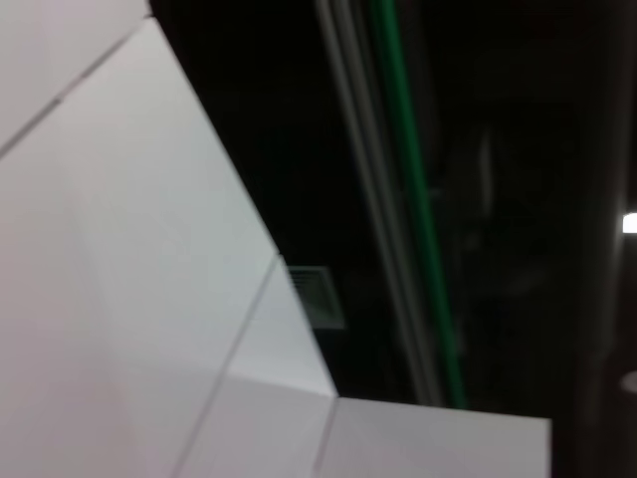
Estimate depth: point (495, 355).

3.375 metres

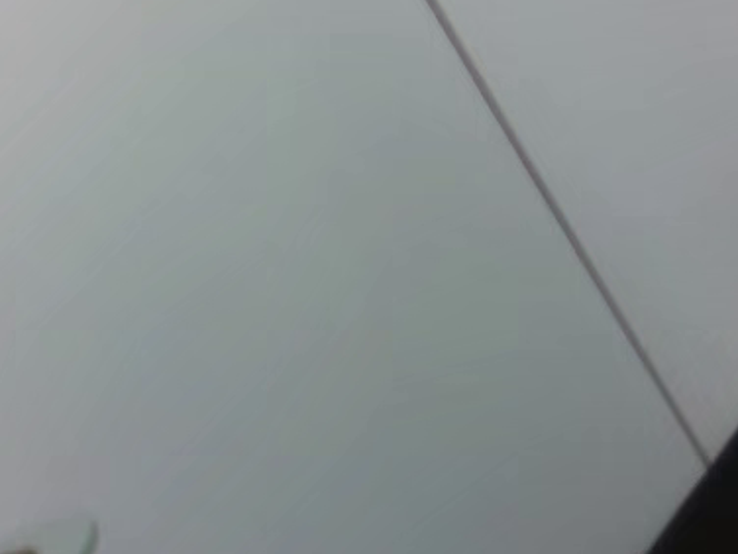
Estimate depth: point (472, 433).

0.449 metres

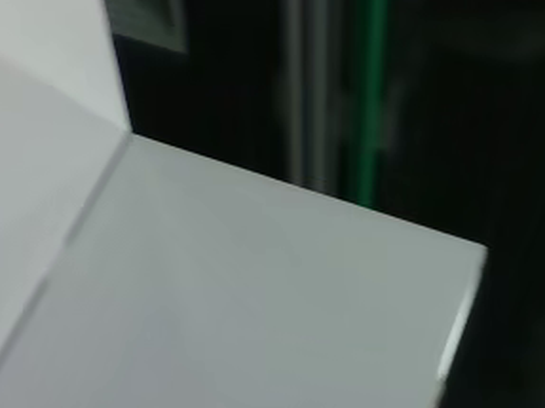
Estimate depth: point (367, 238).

1.139 metres

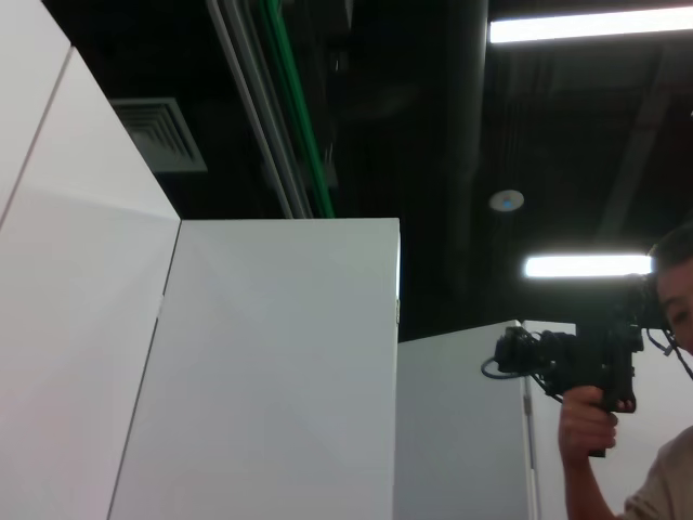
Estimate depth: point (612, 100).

3.163 metres

